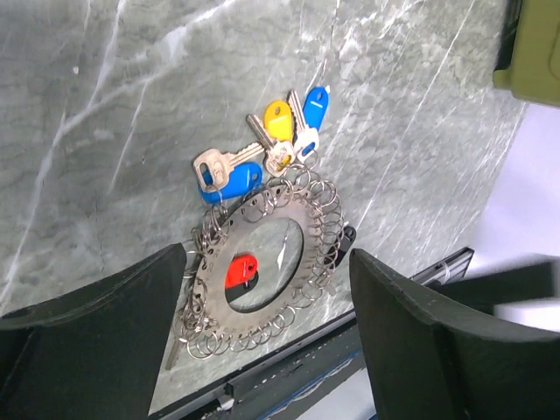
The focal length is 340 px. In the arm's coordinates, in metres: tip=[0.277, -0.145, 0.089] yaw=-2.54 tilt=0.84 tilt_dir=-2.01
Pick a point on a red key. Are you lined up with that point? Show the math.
Red key: pixel (241, 270)
Where the gripper would land if lowered straight down: (176, 195)
Error right in the picture ≈ 0.041 m
Error up in the picture ≈ -0.076 m
Picture right, in the arm's axes = (cos(yaw), sin(yaw)) = (cos(-2.54), sin(-2.54)) = (-0.824, -0.566)
Picture up, in the arm's axes = (-sin(yaw), cos(yaw)) = (0.566, -0.824)
Move = error right × picture right + error up × picture up = 0.041 × (-0.824, -0.566) + (-0.076) × (0.566, -0.824) = (-0.077, 0.039) m
Goal = tip + move = (0.277, -0.145) + (-0.077, 0.039) = (0.200, -0.106) m
Distance to move = √((-0.077)² + 0.039²) = 0.086 m
Lined up (within 0.02 m)? 0.086 ≥ 0.02, so no
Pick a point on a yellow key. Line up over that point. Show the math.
Yellow key: pixel (278, 120)
Where the gripper would land if lowered straight down: (176, 195)
Error right in the picture ≈ 0.076 m
Error up in the picture ≈ 0.033 m
Picture right, in the arm's axes = (cos(yaw), sin(yaw)) = (cos(-2.54), sin(-2.54)) = (-0.824, -0.566)
Picture up, in the arm's axes = (-sin(yaw), cos(yaw)) = (0.566, -0.824)
Move = error right × picture right + error up × picture up = 0.076 × (-0.824, -0.566) + 0.033 × (0.566, -0.824) = (-0.044, -0.070) m
Goal = tip + move = (0.277, -0.145) + (-0.044, -0.070) = (0.233, -0.215) m
Distance to move = √((-0.044)² + (-0.070)²) = 0.083 m
Lined up before moving (within 0.02 m)? 0.083 ≥ 0.02, so no
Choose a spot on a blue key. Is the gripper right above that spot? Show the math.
Blue key: pixel (316, 105)
Where the gripper would land if lowered straight down: (176, 195)
Error right in the picture ≈ 0.112 m
Error up in the picture ≈ 0.038 m
Picture right, in the arm's axes = (cos(yaw), sin(yaw)) = (cos(-2.54), sin(-2.54)) = (-0.824, -0.566)
Picture up, in the arm's axes = (-sin(yaw), cos(yaw)) = (0.566, -0.824)
Move = error right × picture right + error up × picture up = 0.112 × (-0.824, -0.566) + 0.038 × (0.566, -0.824) = (-0.071, -0.095) m
Goal = tip + move = (0.277, -0.145) + (-0.071, -0.095) = (0.206, -0.240) m
Distance to move = √((-0.071)² + (-0.095)²) = 0.119 m
Lined up (within 0.02 m)? 0.119 ≥ 0.02, so no
